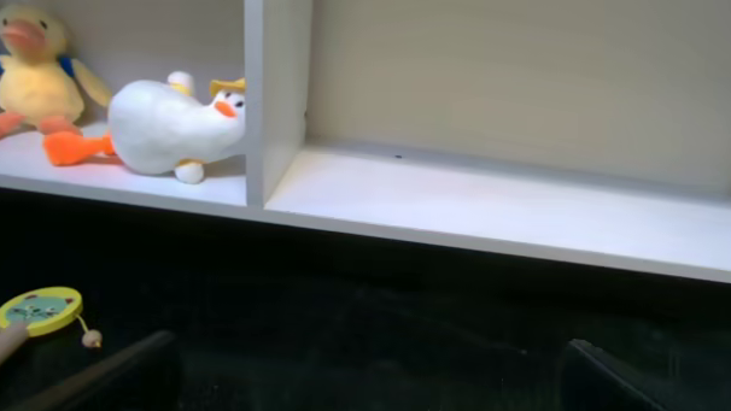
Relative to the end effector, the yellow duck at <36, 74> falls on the left.
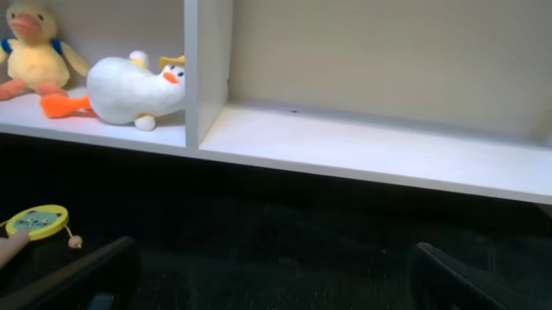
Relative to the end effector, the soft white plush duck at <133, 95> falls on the left.
